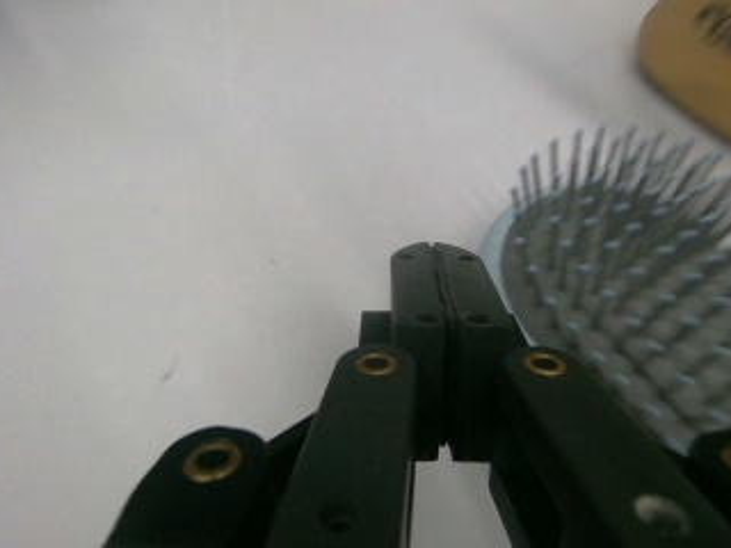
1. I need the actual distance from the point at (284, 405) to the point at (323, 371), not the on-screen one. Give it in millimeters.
Around 12mm, point to point.
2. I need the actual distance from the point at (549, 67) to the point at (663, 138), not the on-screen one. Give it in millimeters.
Around 49mm, point to point.
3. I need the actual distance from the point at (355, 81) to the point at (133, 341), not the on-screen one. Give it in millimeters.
Around 114mm, point to point.
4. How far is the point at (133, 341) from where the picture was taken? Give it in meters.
0.129m.
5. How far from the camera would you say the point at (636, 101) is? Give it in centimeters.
I'd say 17.5cm.
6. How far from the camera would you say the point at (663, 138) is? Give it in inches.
About 6.5in.
